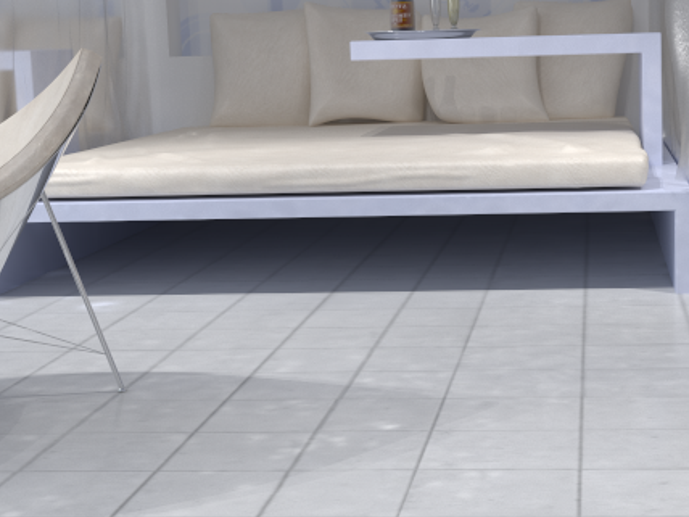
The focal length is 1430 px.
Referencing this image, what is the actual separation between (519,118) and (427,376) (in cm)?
274

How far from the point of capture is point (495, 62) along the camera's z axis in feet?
19.2

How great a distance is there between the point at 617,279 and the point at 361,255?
106 centimetres

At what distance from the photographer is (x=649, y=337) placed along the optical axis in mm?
3524

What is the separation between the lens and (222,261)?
506 cm

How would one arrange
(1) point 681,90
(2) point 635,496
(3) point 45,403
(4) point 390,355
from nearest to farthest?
(2) point 635,496, (3) point 45,403, (4) point 390,355, (1) point 681,90

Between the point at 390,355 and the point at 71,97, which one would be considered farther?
the point at 390,355

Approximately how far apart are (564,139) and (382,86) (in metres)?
1.44

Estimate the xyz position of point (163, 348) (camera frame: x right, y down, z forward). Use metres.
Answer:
(-0.45, 0.23, 3.67)

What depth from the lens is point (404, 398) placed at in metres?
3.05

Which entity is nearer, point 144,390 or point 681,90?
point 144,390

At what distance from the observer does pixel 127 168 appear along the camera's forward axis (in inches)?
171

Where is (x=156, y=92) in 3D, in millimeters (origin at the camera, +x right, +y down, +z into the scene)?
(-813, -725, 6329)

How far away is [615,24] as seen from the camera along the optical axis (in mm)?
5872

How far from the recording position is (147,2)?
627cm

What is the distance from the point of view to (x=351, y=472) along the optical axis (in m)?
2.56

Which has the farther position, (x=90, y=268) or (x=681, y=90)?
(x=90, y=268)

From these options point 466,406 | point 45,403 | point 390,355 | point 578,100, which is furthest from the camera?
point 578,100

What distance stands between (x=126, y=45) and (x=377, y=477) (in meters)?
3.86

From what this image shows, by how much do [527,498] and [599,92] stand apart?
3.73 m

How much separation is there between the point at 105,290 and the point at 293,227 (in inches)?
56.2

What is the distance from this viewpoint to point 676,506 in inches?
89.6

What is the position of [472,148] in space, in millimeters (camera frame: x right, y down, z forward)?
(404, -345, 4481)
